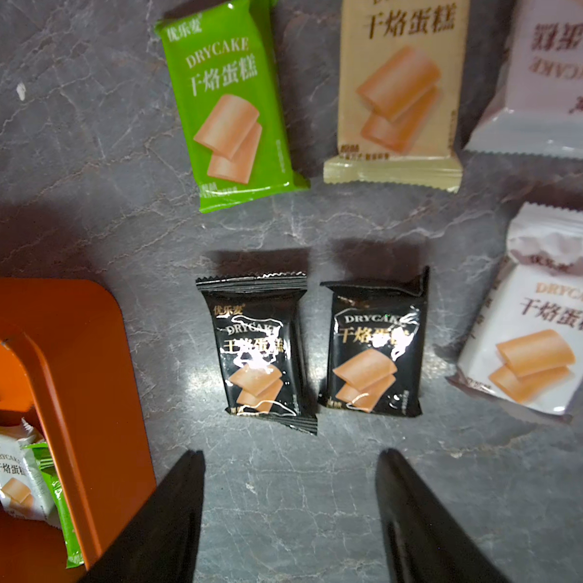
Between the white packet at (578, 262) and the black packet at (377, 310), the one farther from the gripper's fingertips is the white packet.
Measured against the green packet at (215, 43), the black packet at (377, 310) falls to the right in the image.
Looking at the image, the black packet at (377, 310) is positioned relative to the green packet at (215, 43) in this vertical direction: down.
